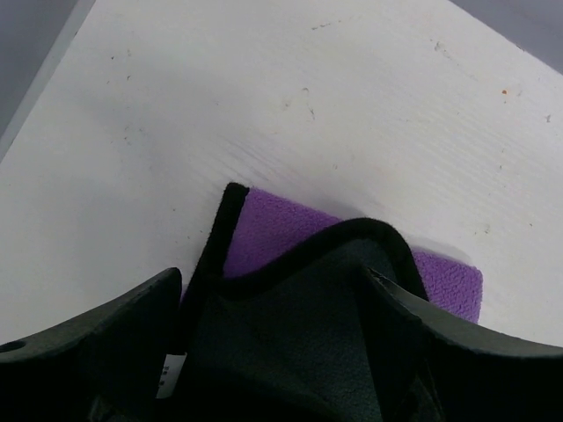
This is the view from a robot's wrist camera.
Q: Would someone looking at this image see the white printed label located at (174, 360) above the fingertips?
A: no
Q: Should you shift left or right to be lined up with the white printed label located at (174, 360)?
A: left
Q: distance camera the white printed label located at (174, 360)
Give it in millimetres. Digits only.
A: 146
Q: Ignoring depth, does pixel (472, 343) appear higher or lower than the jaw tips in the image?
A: lower
